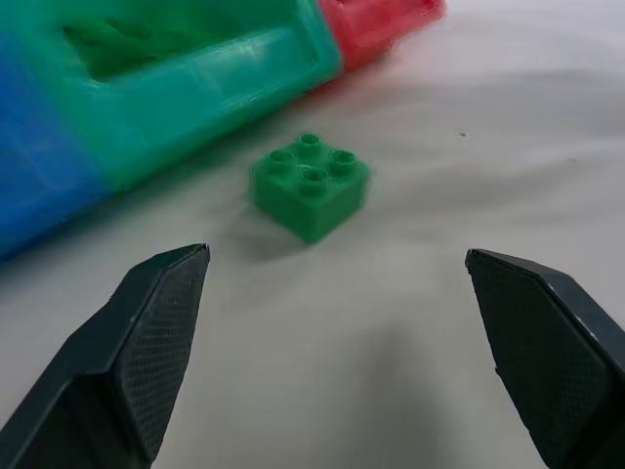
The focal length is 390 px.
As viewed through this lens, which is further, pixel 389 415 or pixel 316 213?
pixel 316 213

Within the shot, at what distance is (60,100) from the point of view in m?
0.109

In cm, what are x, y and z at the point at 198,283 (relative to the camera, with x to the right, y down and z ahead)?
(-2.7, 1.2, 9.3)

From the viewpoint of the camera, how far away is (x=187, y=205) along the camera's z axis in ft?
0.502

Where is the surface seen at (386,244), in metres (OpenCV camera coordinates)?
(0.027, 0.003, 0.142)

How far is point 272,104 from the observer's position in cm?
16.6

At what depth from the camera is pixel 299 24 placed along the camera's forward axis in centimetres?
17.2

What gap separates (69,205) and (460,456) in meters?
0.122

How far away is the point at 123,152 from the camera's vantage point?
11.7cm

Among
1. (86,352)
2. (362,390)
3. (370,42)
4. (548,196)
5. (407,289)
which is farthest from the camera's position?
(370,42)

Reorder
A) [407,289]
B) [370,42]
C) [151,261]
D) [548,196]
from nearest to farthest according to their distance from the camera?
[151,261], [407,289], [548,196], [370,42]

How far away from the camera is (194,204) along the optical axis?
15.4 centimetres

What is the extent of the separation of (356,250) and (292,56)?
0.094 metres

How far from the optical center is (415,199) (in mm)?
162

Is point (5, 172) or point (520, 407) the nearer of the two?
point (520, 407)

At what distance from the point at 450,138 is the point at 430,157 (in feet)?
0.079

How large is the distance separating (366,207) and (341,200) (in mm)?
20

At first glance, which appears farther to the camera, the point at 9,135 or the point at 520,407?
the point at 9,135

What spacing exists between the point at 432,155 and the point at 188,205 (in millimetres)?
115

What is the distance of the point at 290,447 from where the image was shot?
0.288 ft

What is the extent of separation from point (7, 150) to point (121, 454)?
0.277 ft

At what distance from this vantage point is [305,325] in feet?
0.377

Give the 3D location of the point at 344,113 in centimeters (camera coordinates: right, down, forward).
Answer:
(1.8, -6.7, 21.3)
